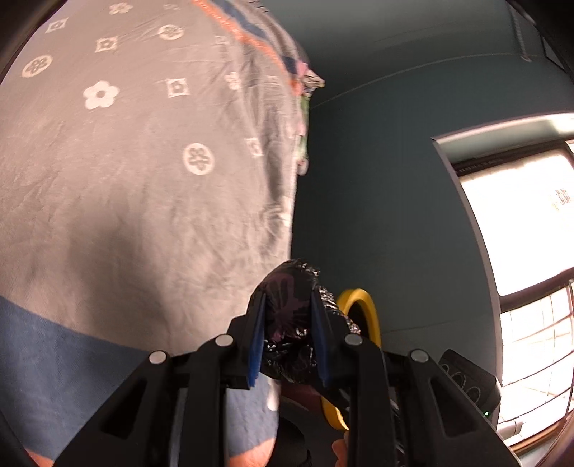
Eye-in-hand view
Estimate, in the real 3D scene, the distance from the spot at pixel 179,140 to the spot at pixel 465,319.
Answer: The distance from the spot at pixel 179,140 to the spot at pixel 465,319 is 0.697 meters.
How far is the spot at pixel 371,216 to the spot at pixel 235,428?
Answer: distance from the spot at pixel 371,216 to the spot at pixel 235,428 is roughly 0.728 meters
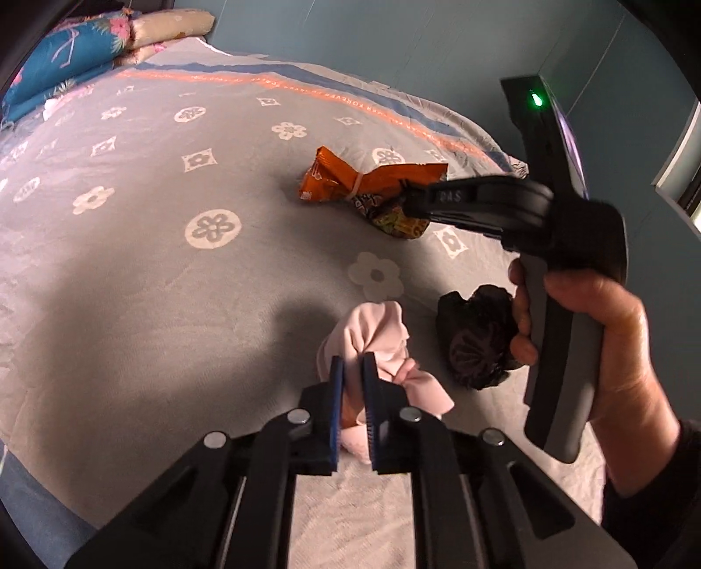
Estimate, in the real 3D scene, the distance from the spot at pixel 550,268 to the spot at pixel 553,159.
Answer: The distance from the spot at pixel 550,268 to the spot at pixel 553,159 is 0.054 meters.
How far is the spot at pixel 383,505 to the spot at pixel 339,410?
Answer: distance from the spot at pixel 383,505 to the spot at pixel 339,410 is roughly 0.080 meters
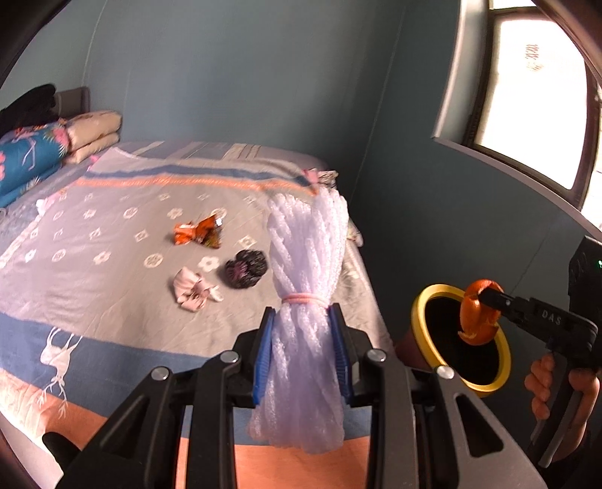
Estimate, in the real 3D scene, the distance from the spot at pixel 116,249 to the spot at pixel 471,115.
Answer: The distance from the spot at pixel 116,249 to the spot at pixel 471,115 is 1.431 meters.
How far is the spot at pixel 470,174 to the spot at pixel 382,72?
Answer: distance from the spot at pixel 470,174 to the spot at pixel 382,72 is roughly 1.253 meters
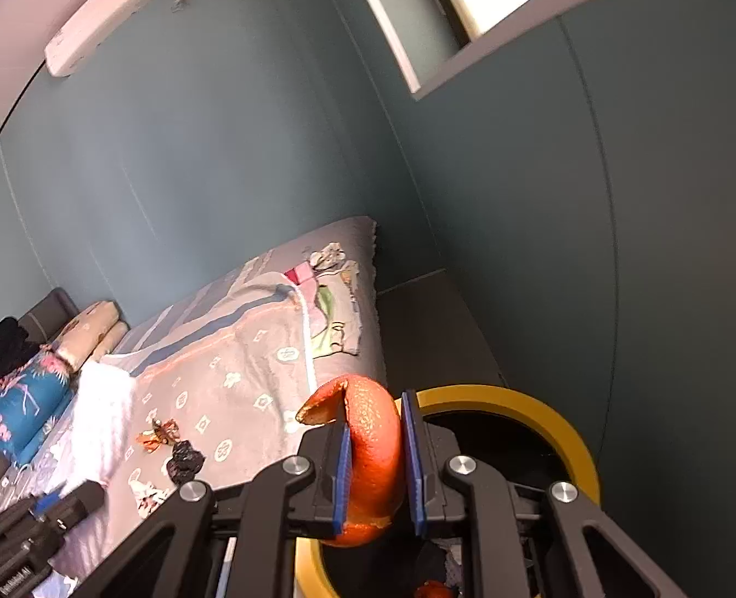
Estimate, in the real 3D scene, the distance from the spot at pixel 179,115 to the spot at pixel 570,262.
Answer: The distance from the spot at pixel 179,115 to the spot at pixel 570,262 is 1.915 meters.
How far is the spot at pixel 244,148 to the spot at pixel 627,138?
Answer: distance from the spot at pixel 244,148 to the spot at pixel 627,138 is roughly 1.739 meters
